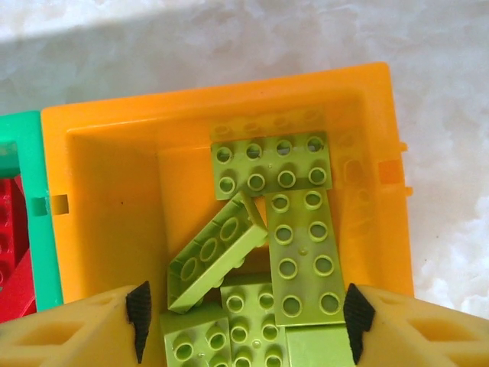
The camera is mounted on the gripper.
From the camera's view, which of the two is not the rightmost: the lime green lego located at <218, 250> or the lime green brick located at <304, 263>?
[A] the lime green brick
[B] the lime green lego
[B] the lime green lego
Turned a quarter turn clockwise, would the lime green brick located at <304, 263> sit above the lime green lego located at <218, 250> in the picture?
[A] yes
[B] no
[B] no
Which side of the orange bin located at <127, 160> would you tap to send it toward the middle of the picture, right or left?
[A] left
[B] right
[A] left
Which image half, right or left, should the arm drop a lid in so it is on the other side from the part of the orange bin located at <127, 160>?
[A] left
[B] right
[B] right
